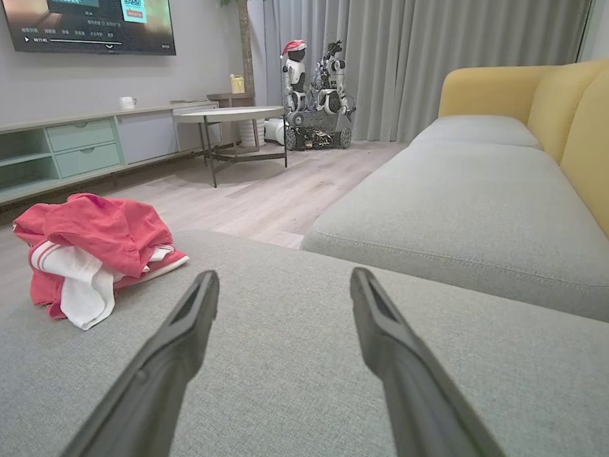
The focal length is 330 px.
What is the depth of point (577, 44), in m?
2.541
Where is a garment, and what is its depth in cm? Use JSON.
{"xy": [98, 239], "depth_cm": 38.3}
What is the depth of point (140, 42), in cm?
243.6
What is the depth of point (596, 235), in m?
0.585
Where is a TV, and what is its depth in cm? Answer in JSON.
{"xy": [65, 20], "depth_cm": 197.6}
